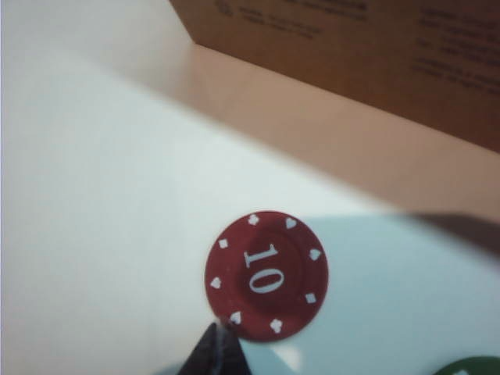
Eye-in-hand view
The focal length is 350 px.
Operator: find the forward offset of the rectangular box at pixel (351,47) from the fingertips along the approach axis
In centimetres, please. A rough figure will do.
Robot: 4 centimetres
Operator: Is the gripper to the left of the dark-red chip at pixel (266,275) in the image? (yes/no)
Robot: yes
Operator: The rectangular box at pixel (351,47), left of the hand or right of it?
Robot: right
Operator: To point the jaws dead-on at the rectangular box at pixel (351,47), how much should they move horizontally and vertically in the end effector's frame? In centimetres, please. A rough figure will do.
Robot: 3 centimetres to the right, 6 centimetres up
